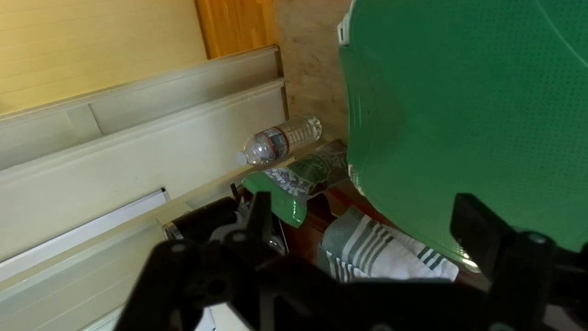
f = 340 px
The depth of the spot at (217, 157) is 2.1 meters.
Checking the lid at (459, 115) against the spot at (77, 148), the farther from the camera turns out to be the spot at (77, 148).
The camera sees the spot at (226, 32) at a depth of 2.6 meters.
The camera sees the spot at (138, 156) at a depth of 1.8 meters.
